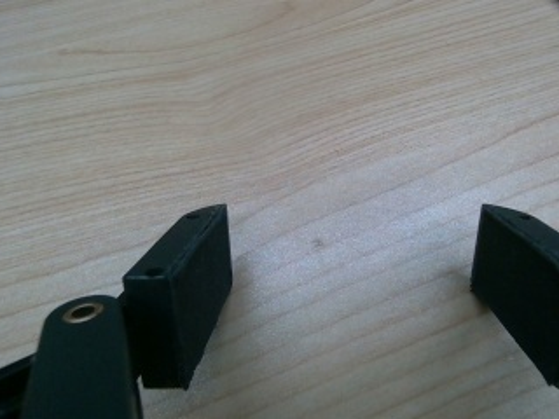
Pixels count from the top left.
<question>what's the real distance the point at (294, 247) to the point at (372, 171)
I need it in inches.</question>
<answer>Around 1.4 in.</answer>
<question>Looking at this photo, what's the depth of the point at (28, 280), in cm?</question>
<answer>11.5 cm.</answer>
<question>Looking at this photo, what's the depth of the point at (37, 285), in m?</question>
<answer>About 0.114 m from the camera.</answer>
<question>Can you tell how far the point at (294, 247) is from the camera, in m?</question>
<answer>The point at (294, 247) sits about 0.112 m away.</answer>
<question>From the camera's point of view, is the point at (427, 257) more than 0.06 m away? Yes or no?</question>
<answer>Yes.</answer>
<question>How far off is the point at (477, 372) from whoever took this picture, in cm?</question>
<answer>Somewhere near 9.1 cm.</answer>
